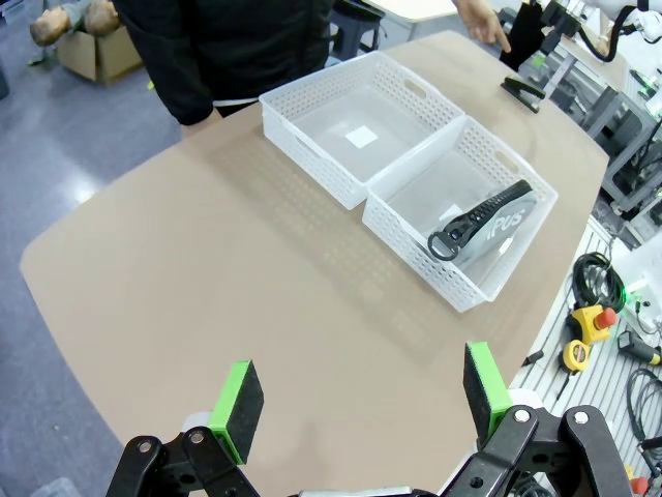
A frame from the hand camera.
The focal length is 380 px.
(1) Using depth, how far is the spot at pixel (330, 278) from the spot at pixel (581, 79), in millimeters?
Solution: approx 3759 mm
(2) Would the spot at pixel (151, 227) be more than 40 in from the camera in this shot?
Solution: No
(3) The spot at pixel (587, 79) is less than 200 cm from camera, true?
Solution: No
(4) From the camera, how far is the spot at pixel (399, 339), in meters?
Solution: Roughly 0.462 m.
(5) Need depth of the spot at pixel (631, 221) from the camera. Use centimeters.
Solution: The spot at pixel (631, 221) sits about 212.2 cm away.
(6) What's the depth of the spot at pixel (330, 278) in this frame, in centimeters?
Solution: I'd estimate 48.3 cm.
